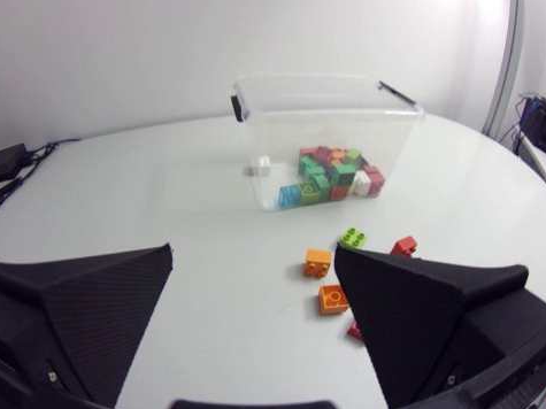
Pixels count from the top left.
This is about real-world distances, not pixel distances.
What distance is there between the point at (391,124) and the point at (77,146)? 29.9 in.
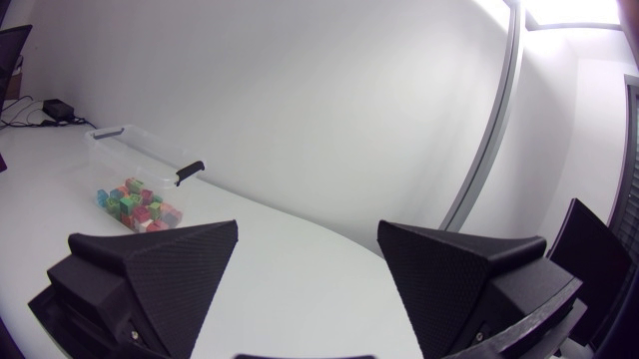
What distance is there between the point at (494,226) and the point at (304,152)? 42.0 in.
